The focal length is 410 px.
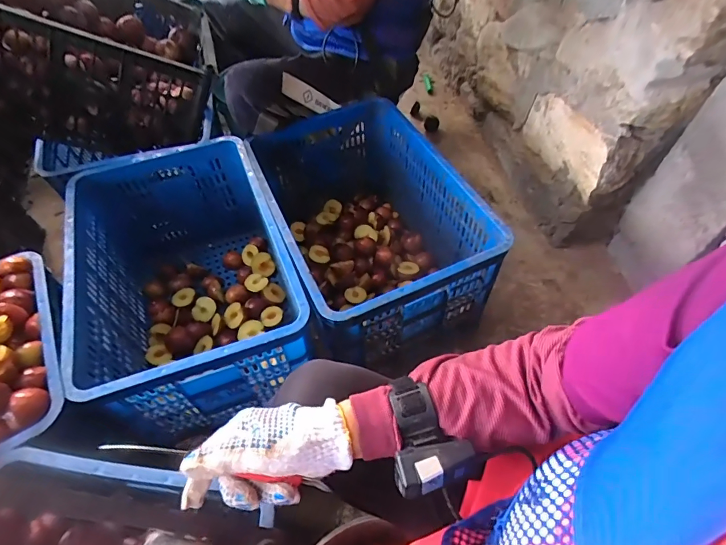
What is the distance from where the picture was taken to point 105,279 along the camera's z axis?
0.858 meters

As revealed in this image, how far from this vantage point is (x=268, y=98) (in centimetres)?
86.4

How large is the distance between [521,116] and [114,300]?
1.111 metres

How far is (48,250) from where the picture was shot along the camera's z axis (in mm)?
1130

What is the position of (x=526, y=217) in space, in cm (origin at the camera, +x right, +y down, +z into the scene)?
(45.9, -15.4, 115.8)

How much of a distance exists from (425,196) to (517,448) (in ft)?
2.295

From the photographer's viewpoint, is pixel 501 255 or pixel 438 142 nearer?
pixel 501 255

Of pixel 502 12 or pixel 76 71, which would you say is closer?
pixel 76 71

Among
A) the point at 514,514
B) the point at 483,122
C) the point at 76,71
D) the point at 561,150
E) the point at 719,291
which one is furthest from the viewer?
the point at 483,122

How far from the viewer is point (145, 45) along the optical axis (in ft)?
3.505

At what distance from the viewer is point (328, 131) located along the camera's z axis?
3.457ft

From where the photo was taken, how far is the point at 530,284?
3.419 feet

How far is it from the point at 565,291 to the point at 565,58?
546 mm

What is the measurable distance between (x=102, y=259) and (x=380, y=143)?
2.335ft

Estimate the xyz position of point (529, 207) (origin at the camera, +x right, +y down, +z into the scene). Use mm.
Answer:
(467, -183, 1160)

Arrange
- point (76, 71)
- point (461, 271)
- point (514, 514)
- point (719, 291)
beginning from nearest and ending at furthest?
point (719, 291) → point (514, 514) → point (461, 271) → point (76, 71)

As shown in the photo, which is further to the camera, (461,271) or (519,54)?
(519,54)

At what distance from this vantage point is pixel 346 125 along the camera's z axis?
1034 mm

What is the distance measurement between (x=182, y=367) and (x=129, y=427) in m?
0.175

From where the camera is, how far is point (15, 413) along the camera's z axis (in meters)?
0.546

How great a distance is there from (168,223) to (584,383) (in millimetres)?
1048

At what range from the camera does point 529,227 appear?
1144 millimetres

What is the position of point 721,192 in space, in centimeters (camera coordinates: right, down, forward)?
(63.5, -14.2, 73.1)
